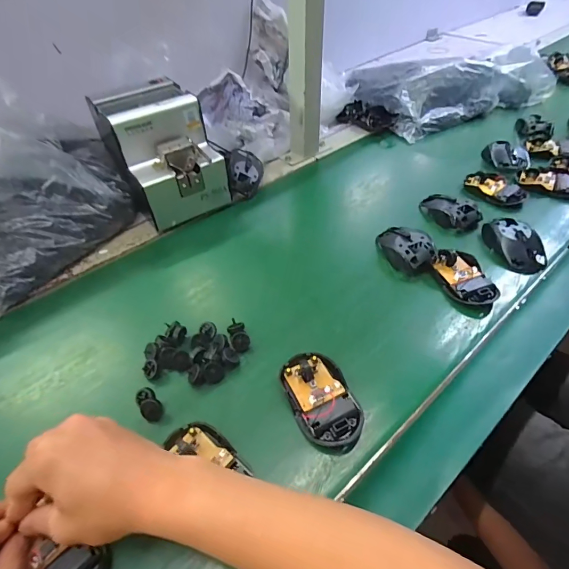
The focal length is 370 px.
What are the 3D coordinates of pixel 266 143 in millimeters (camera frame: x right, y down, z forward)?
(-34, -260, 684)

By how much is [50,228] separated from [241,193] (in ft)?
0.88

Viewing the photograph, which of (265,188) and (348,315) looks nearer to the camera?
(348,315)

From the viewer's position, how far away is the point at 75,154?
549mm

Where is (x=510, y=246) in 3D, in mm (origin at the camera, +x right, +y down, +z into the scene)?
(295, -50, 483)

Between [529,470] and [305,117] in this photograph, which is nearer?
[529,470]

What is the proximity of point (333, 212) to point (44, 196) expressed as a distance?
0.42 meters

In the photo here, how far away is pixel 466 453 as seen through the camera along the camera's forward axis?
1.050 ft

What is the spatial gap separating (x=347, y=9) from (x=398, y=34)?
250 mm

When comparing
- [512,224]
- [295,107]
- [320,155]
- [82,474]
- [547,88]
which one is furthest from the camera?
[547,88]

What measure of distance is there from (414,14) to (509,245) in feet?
5.09

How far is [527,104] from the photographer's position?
808mm

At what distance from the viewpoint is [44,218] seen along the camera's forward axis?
48.4 centimetres

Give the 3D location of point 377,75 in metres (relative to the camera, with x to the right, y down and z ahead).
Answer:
(0.207, -0.465, 0.826)

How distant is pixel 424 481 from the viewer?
1.018 ft

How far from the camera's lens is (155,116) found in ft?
1.62

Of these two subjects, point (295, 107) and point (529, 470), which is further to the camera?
point (295, 107)

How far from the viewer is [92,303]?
44.6 centimetres

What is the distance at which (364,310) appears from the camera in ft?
1.46

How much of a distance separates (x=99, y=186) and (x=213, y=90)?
316 mm

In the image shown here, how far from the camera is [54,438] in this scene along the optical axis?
0.803 feet

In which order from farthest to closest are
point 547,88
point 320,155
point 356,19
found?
point 356,19, point 547,88, point 320,155

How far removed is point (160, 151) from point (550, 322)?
0.53 m
